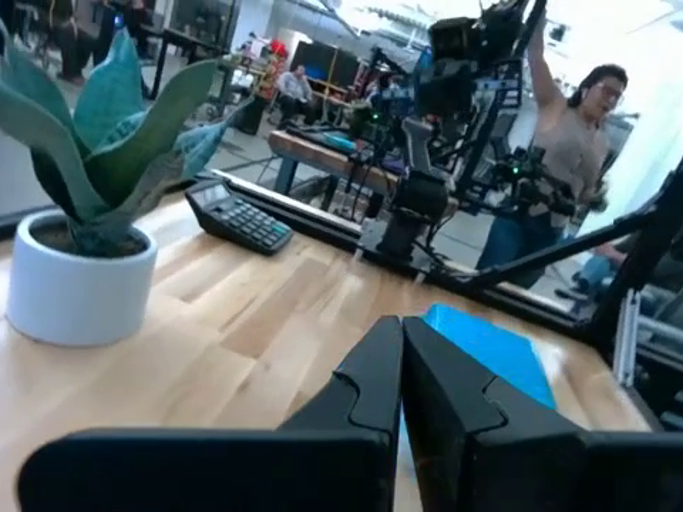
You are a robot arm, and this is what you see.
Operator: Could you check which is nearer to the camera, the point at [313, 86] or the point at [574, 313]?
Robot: the point at [574, 313]
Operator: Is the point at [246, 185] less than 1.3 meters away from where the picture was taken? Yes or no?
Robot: yes
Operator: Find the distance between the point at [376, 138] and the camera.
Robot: around 1.914 meters
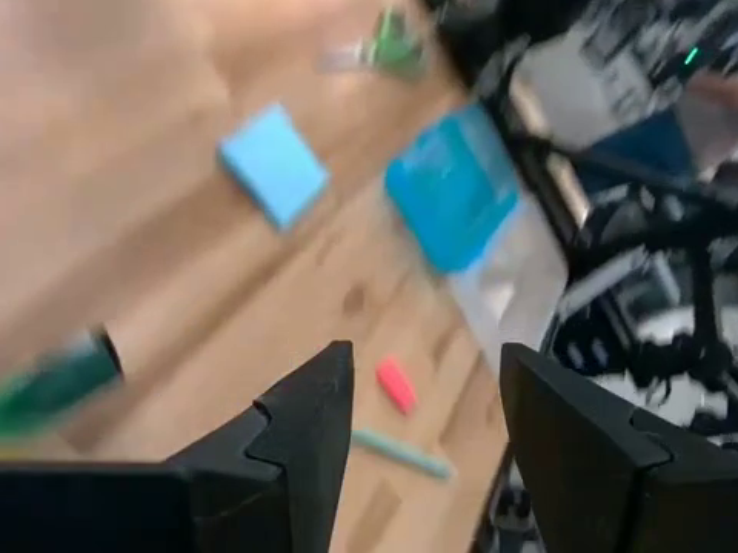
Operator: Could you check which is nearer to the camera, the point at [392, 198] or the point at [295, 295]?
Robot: the point at [295, 295]
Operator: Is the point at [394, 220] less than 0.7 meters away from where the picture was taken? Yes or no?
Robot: yes
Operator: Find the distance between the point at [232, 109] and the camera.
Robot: around 0.401 meters
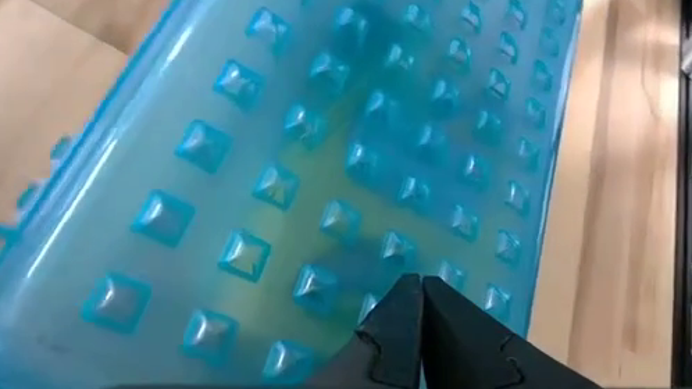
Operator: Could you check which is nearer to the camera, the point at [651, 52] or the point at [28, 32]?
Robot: the point at [28, 32]
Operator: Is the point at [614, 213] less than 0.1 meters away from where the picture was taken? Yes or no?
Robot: no
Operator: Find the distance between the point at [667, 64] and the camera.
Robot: around 0.350 meters
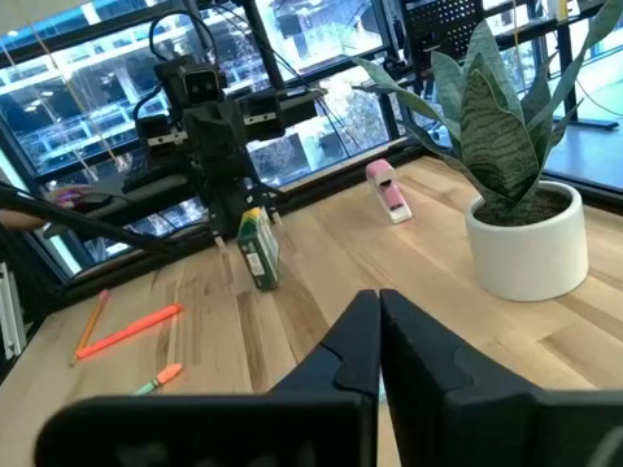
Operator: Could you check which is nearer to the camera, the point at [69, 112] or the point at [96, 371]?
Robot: the point at [96, 371]
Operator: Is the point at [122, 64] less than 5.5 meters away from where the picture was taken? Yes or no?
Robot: yes
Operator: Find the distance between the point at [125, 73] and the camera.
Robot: around 3.631 meters
